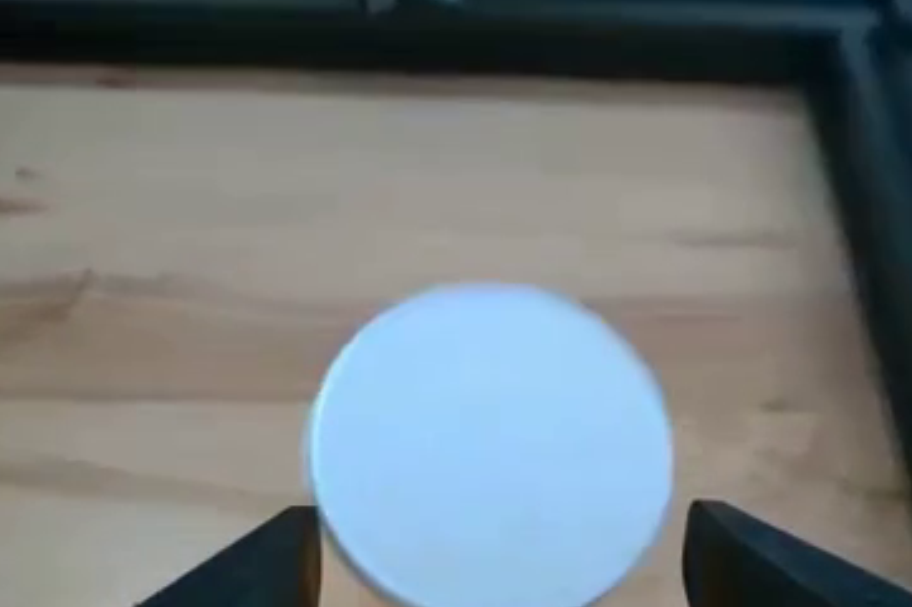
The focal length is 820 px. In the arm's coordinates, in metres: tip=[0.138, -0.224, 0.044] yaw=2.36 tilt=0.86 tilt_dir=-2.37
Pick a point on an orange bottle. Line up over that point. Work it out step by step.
Orange bottle: pixel (488, 481)
Where the gripper would land: (511, 538)
Gap right in the image ≈ -0.003 m
Gap up in the image ≈ 0.006 m
Image right, in the arm's axes = (cos(yaw), sin(yaw)) = (cos(2.36), sin(2.36)) = (-0.710, 0.704)
Image up, in the arm's axes = (-sin(yaw), cos(yaw)) = (-0.704, -0.710)
Move = gap right × image right + gap up × image up = -0.003 × (-0.710, 0.704) + 0.006 × (-0.704, -0.710) = (-0.002, -0.006) m
Target = tip + move = (0.138, -0.224) + (-0.002, -0.006) = (0.136, -0.230) m
Distance to move = √((-0.002)² + (-0.006)²) = 0.006 m
Lined up before moving (within 0.02 m)? 0.006 < 0.02, so yes
